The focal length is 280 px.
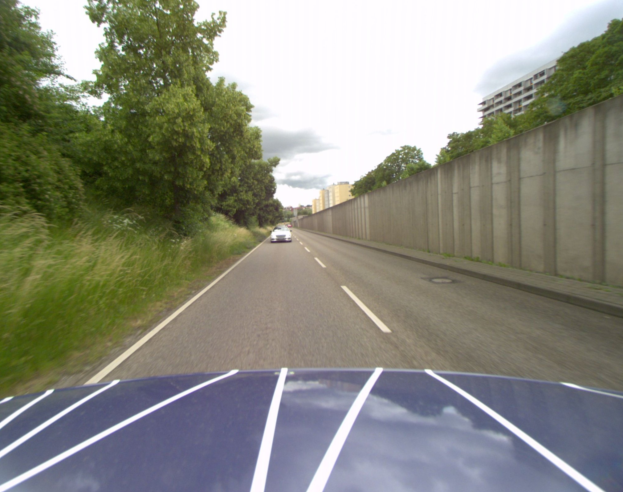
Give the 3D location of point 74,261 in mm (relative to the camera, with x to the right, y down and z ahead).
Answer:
(-4441, 284, 4833)

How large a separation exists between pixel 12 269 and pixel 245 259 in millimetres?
10022

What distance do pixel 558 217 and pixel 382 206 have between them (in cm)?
1060

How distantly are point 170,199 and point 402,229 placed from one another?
1147cm

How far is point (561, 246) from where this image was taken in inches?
255

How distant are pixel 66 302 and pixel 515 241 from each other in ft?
31.5

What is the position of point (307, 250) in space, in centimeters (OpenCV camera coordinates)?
(-32, 27, 1706)

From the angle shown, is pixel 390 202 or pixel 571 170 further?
pixel 390 202

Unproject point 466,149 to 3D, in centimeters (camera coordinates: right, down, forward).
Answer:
(2627, -1664, 5015)

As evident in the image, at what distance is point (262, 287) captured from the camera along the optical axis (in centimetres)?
755

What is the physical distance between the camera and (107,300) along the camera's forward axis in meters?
4.92

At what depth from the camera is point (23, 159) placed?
5.54 meters

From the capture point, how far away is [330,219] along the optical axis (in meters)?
36.0

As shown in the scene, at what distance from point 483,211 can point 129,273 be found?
9473mm

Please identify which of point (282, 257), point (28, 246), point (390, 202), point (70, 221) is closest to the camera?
point (28, 246)

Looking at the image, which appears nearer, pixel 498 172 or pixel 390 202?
pixel 498 172

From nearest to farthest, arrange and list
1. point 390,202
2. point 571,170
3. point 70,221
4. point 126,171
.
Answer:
point 571,170
point 70,221
point 126,171
point 390,202

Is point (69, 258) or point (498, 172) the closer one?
point (69, 258)

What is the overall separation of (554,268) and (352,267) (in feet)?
17.7

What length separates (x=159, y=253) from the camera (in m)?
8.77

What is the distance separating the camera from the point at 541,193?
679 centimetres

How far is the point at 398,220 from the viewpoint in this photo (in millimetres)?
14694

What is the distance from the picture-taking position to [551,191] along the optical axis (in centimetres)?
653
